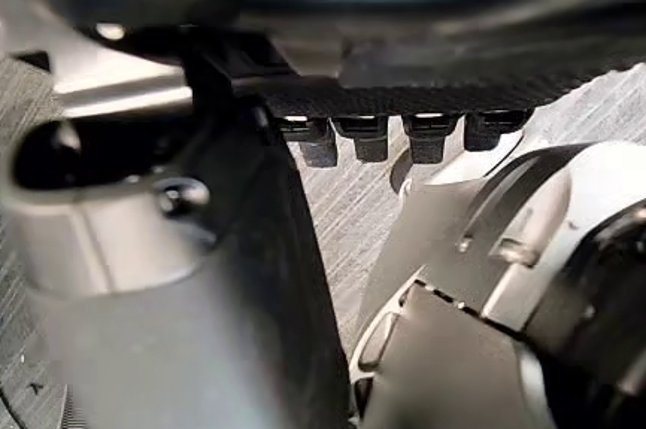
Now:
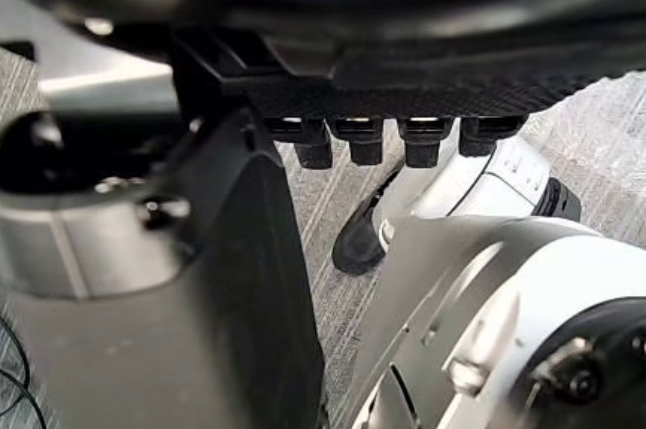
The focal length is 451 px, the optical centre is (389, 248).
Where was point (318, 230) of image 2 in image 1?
hidden
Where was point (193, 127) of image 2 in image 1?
on the gripper
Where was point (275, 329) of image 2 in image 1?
on the gripper
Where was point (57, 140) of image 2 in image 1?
on the gripper
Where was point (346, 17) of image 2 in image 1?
on the gripper
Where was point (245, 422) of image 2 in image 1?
on the gripper
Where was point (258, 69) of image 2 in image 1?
on the gripper
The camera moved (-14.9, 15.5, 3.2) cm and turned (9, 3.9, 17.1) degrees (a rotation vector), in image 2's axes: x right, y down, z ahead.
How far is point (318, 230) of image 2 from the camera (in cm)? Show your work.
Same point in image 1: hidden, so can't triangulate
Depth by eye: about 60.5 cm
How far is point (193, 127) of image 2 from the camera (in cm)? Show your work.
Same point in image 1: it moves with the camera, so can't triangulate
Depth by eye: about 5.4 cm
